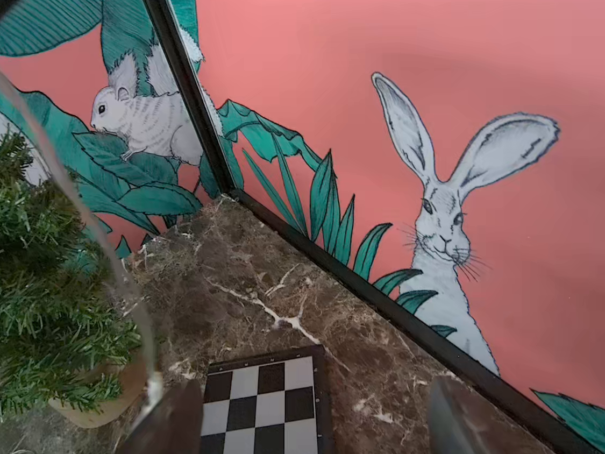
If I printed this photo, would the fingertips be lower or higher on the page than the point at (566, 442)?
higher
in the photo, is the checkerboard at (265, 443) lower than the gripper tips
yep
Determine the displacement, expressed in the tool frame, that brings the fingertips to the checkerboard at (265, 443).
0.045 m left, then 0.282 m down, then 0.159 m forward
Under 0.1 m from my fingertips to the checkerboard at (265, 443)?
nope
